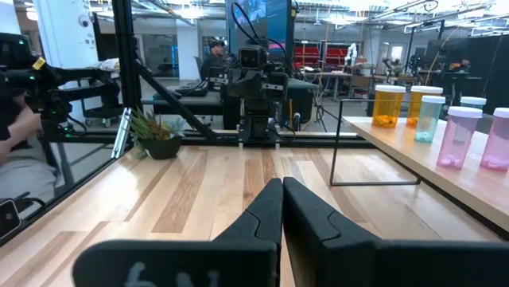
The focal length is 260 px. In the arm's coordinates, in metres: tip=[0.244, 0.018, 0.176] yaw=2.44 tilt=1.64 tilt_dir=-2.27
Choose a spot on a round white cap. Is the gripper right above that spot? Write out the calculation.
Round white cap: at (433, 100)
Spot straight below the gripper: below the image
Error right in the image ~ 0.254 m
Error up in the image ~ 0.289 m
Image right, in the arm's axes = (cos(yaw), sin(yaw)) = (cos(2.44), sin(2.44)) = (-0.764, 0.645)
Image up, in the arm's axes = (-sin(yaw), cos(yaw)) = (-0.645, -0.764)
Move = error right * image right + error up * image up = 0.254 * (-0.764, 0.645) + 0.289 * (-0.645, -0.764) = (-0.380, -0.057) m
Target = tip + move = (0.244, 0.018) + (-0.380, -0.057) = (-0.136, -0.039) m
Length of the move = sqrt((-0.380)**2 + (-0.057)**2) = 0.384 m
Lined up (within 0.02 m)? 0.384 >= 0.02, so no
